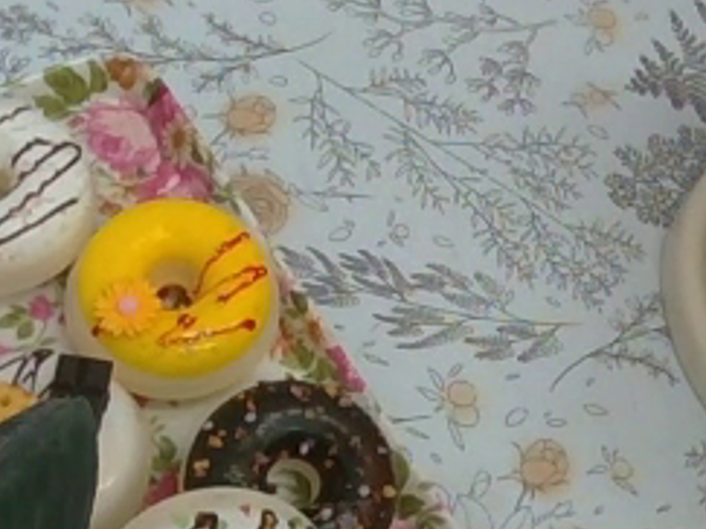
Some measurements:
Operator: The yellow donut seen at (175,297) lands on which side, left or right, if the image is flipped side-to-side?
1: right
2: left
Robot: 1
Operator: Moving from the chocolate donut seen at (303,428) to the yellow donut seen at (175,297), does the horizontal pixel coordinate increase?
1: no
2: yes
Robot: 1
